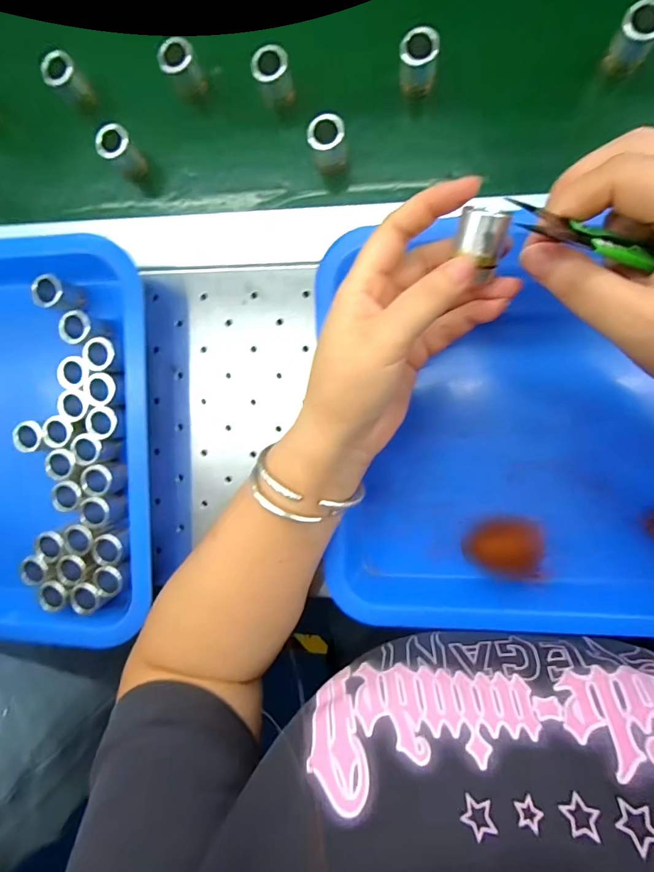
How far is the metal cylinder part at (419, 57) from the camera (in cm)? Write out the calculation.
Edges: (420, 25), (420, 97)
Real span ≈ 4.8 cm
Span in pixels = 97 - 25 = 72 px
Focal length ≈ 420 px
Depth = focal length · real span / span in pixels = 420 · 4.8 / 72 = 28.0 cm
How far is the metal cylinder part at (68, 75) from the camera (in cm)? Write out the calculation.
Edges: (48, 51), (90, 109)
Real span ≈ 5.4 cm
Span in pixels = √((90 - 48)² + (109 - 51)²) = 72 px
Depth = focal length · real span / span in pixels = 420 · 5.4 / 72 = 31.5 cm
